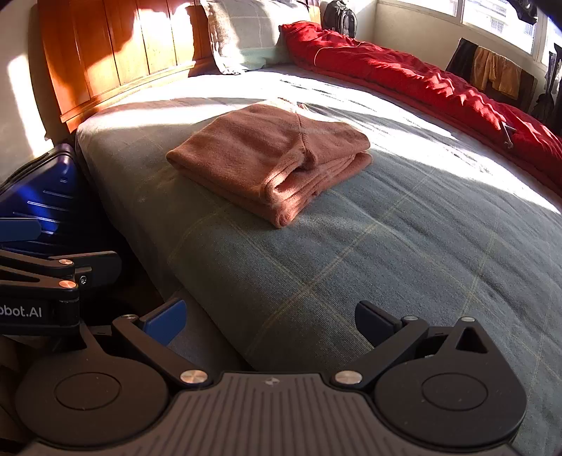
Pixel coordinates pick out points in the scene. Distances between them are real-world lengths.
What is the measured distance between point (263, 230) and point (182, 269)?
114 millimetres

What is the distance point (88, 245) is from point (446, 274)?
84.2cm

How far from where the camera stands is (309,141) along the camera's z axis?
36.4 centimetres

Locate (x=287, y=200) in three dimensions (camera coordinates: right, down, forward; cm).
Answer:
(1.9, -5.0, 31.4)

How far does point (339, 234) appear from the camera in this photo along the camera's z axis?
0.314 metres

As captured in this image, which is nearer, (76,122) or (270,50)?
(76,122)

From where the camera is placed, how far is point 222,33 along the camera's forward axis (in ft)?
2.541

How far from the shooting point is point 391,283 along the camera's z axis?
26.8 centimetres

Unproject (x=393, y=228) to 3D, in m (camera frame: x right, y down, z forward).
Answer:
(0.164, -0.018, 0.329)

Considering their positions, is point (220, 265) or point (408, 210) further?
point (408, 210)

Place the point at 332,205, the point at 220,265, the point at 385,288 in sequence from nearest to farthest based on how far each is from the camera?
the point at 385,288 < the point at 220,265 < the point at 332,205

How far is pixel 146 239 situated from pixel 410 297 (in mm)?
381

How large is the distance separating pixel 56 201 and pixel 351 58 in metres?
1.096

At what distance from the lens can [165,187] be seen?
1.263ft

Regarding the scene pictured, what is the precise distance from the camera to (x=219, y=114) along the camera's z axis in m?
0.552

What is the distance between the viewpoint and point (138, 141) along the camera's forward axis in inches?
19.10

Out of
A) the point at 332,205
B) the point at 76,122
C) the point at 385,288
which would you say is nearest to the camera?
the point at 385,288

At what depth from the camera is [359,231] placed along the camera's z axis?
12.50 inches

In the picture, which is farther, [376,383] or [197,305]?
[197,305]

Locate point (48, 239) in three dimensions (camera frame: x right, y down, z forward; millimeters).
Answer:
(-604, -6, 522)

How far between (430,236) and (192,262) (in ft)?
1.045

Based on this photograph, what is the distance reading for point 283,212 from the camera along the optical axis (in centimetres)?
31.1

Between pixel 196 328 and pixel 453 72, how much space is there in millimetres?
2017
